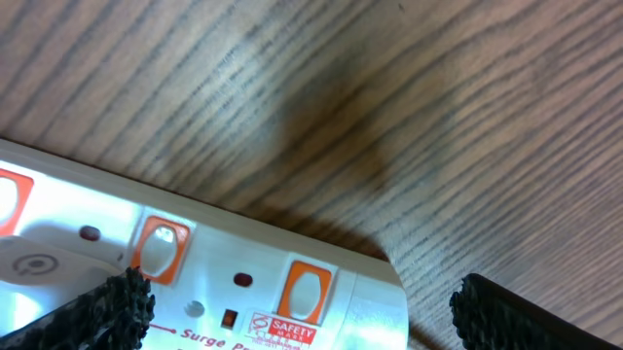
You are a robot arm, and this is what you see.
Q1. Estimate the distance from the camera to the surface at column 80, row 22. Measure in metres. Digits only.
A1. 0.111

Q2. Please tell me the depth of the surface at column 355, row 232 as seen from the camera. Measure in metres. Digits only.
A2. 0.134

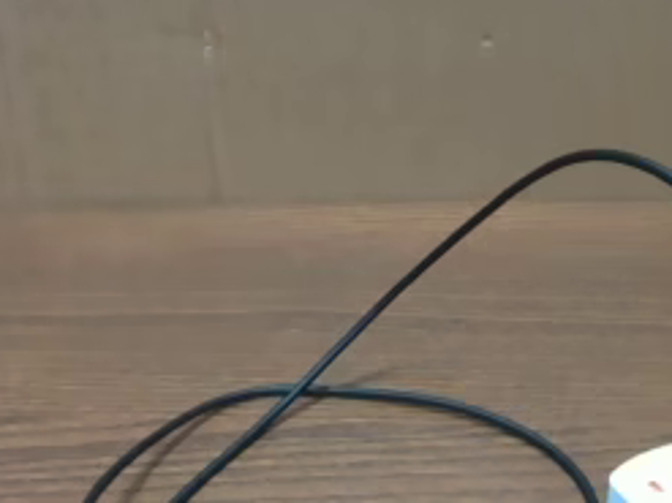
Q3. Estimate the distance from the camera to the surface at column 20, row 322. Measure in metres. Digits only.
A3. 0.517

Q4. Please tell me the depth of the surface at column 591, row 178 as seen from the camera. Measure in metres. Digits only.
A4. 0.614

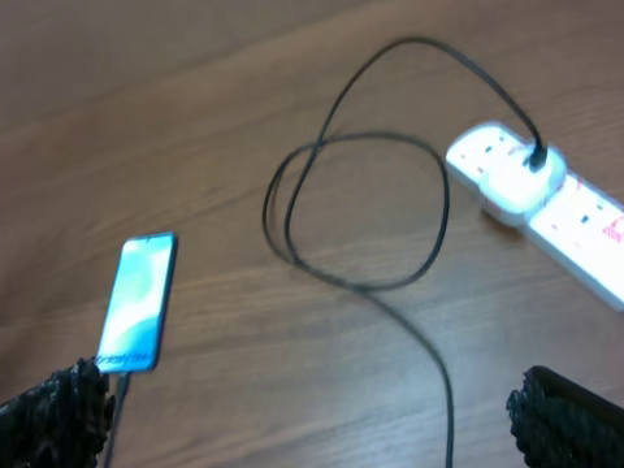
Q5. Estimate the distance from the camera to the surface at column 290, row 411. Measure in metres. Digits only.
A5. 0.379

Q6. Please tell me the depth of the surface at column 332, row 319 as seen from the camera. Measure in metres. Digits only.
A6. 0.406

